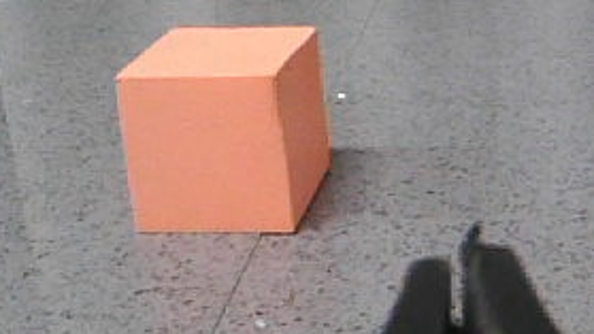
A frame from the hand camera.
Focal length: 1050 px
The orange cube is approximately 8 centimetres in width.
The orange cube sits 38 centimetres from the camera.
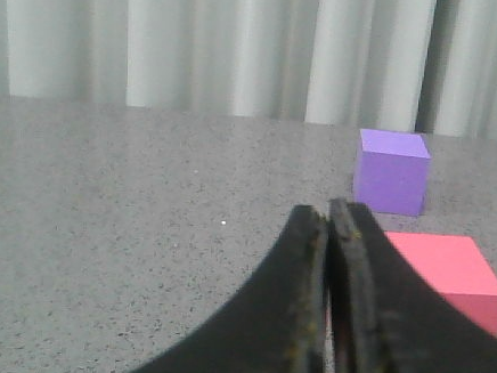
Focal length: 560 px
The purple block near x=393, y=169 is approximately 6 centimetres in width.
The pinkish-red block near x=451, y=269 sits 33 centimetres from the camera.
